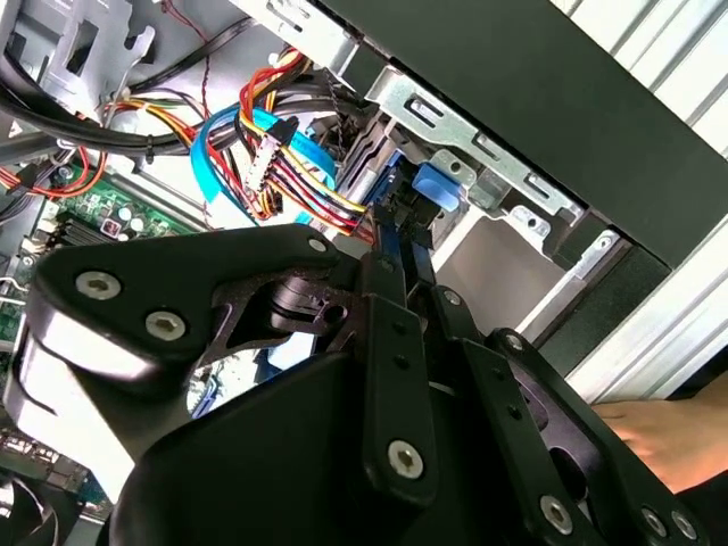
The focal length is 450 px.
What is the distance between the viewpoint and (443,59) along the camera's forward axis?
127mm

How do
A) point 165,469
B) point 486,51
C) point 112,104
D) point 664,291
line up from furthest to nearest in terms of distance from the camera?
point 664,291 → point 112,104 → point 486,51 → point 165,469

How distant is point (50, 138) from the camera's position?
25.5cm

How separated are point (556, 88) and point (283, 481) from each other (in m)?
0.127

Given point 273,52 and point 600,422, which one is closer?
point 600,422

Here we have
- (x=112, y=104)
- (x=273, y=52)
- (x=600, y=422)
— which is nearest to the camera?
(x=600, y=422)

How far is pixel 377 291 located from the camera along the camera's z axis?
0.349 feet

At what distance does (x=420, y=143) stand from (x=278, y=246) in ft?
0.271

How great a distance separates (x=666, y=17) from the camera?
0.283 m

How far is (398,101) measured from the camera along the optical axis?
0.443 ft

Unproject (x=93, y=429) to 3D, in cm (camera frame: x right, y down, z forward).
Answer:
(-4.1, 2.4, 6.7)

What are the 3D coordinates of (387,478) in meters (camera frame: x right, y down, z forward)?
(0.003, 0.028, 0.060)

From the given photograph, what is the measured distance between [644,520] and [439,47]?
0.120 meters

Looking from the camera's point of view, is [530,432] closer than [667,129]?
Yes

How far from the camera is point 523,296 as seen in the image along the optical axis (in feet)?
0.650

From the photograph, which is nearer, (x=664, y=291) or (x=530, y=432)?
(x=530, y=432)

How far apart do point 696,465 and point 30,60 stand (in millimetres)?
569

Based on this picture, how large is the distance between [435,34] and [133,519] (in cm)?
12.8

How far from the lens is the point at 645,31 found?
0.287m

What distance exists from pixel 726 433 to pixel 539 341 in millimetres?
347

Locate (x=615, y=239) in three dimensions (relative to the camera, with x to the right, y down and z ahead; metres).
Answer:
(0.089, -0.011, 0.157)

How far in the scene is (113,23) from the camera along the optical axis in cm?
21.8

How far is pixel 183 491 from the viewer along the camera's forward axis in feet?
0.181
